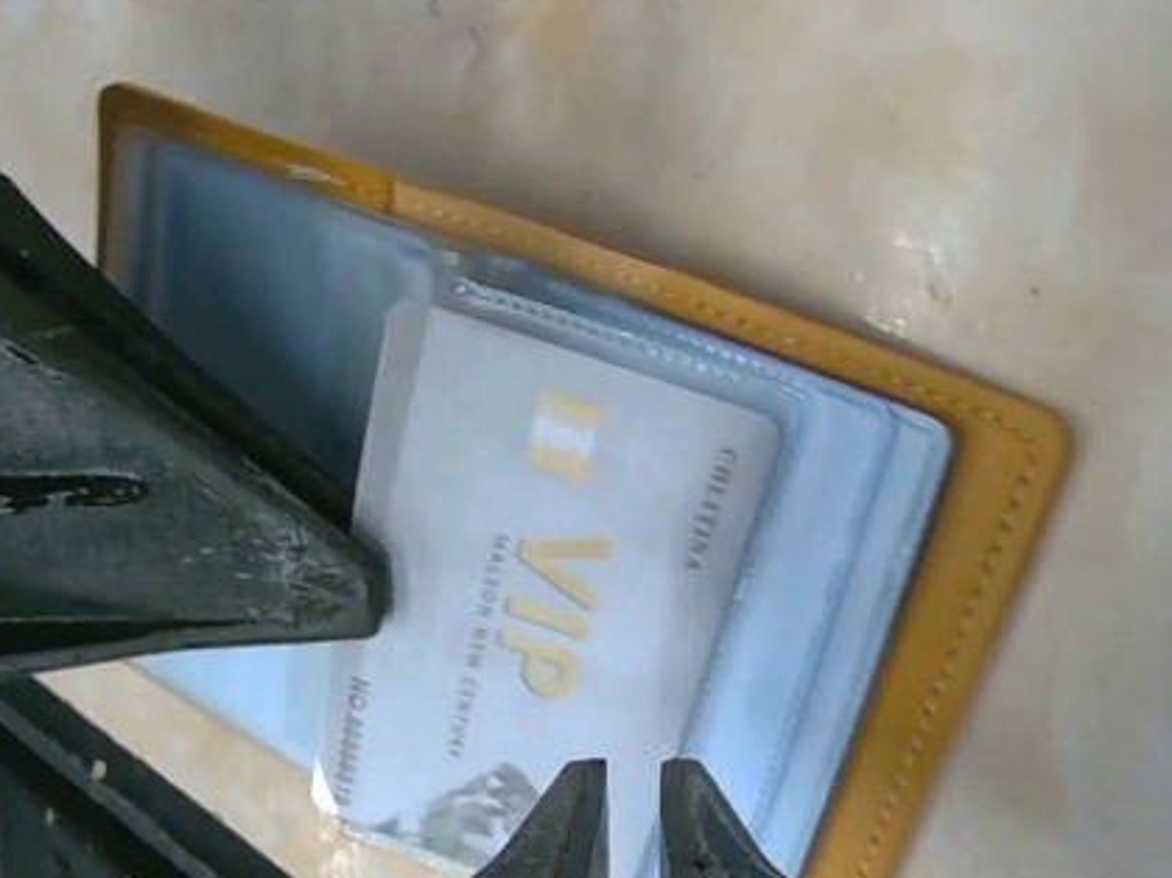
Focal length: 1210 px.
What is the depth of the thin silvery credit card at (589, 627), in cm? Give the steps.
Real size ≈ 4.7 cm
Edge pixels: (391, 566), (707, 664)
Apparent size = sqrt((707 - 391)^2 + (664 - 566)^2) = 331 px
Depth = focal length * real size / apparent size = 1210 * 4.7 / 331 = 17.2 cm
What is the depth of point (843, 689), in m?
0.16
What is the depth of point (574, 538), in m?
0.17
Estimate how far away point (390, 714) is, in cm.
18.3
